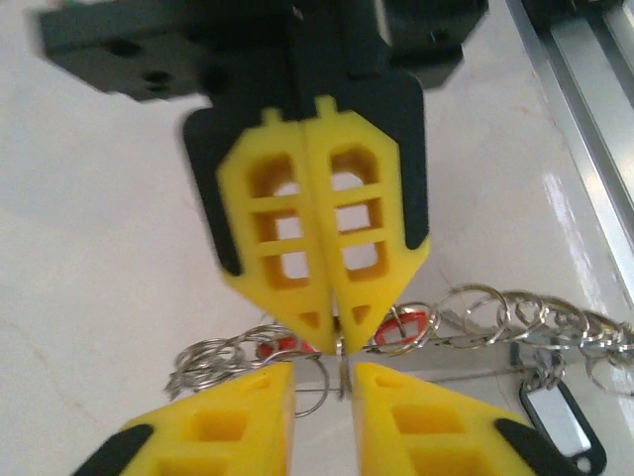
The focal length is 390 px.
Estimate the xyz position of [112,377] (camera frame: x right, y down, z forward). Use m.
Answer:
(-0.146, 0.099, 0.275)

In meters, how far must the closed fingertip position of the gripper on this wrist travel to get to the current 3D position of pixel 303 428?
0.149

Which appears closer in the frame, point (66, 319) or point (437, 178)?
point (437, 178)

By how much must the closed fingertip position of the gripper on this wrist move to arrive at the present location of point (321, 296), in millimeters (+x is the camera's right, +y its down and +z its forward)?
(-1, -20, 4)

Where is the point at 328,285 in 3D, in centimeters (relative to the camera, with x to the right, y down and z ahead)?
(0.3, 1.2, 9.7)

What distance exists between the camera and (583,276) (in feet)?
0.666

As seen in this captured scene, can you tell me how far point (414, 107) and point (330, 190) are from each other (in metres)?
0.025

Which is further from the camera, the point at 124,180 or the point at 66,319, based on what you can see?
the point at 124,180

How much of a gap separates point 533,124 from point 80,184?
37.4 cm

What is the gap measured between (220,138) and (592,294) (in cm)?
20.6

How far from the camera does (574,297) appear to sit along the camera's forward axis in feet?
0.660

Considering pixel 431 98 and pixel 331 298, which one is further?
pixel 431 98

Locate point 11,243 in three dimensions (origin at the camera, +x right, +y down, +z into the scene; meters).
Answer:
(-0.287, 0.006, 0.362)

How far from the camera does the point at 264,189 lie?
0.322ft

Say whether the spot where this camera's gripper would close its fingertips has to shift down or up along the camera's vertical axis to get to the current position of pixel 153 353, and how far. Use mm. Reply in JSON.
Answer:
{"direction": "down", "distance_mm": 46}

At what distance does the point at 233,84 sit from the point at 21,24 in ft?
2.019

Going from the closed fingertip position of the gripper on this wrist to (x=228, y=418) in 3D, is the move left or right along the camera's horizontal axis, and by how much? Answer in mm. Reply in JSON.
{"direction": "left", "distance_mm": 18}

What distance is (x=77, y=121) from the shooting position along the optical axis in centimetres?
39.5

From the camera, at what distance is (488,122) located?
0.250 metres

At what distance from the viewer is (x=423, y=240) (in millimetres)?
94

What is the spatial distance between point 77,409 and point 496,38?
0.396m

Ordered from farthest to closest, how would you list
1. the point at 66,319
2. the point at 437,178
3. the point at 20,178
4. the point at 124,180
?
1. the point at 20,178
2. the point at 124,180
3. the point at 66,319
4. the point at 437,178

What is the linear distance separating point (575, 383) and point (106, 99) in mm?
450

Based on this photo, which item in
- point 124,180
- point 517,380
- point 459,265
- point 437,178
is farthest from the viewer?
point 124,180

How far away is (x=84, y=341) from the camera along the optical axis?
294mm

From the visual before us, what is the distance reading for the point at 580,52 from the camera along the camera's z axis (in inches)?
9.72

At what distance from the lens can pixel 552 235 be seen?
0.705 feet
